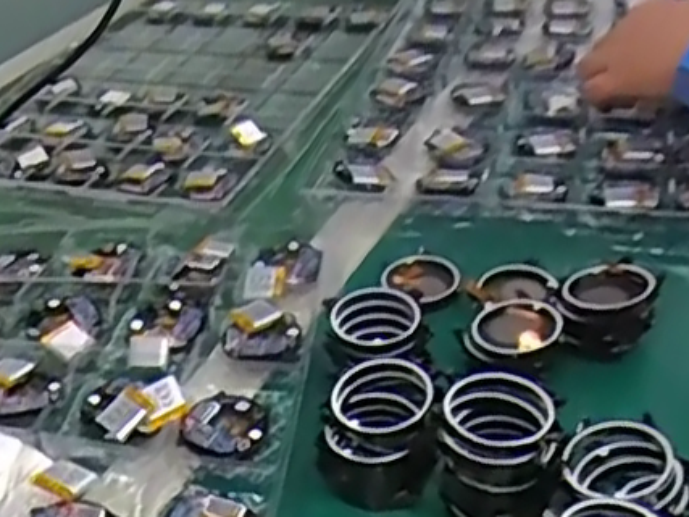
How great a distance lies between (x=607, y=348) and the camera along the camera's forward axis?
497 millimetres

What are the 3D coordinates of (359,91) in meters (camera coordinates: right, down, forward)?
(0.012, -0.137, 0.782)

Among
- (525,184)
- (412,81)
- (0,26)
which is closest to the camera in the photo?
(525,184)

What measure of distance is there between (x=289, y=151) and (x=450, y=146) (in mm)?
123

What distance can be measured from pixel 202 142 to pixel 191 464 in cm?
35.5

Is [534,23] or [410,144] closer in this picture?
[410,144]

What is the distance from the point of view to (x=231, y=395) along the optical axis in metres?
0.48

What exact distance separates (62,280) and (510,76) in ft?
1.28

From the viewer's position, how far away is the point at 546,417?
1.331 ft

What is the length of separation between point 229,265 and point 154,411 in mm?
139

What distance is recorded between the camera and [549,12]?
87.5 cm

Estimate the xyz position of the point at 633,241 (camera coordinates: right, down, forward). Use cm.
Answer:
(17.3, -1.0, 57.9)

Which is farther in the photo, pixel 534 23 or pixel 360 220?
pixel 534 23

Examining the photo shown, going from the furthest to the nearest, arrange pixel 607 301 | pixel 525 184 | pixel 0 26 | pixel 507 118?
1. pixel 0 26
2. pixel 507 118
3. pixel 525 184
4. pixel 607 301

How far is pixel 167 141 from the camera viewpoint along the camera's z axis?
0.75m

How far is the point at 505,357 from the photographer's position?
47.7cm

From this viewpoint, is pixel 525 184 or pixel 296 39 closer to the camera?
pixel 525 184

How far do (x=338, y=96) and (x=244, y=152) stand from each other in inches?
4.56

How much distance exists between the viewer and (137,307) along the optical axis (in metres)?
0.55

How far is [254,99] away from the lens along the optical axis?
31.94 inches

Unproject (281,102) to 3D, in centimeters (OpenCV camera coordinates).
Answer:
(-5.3, -13.1, 80.1)

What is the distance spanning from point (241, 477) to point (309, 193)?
0.25 meters

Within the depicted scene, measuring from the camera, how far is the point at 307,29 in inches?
35.77
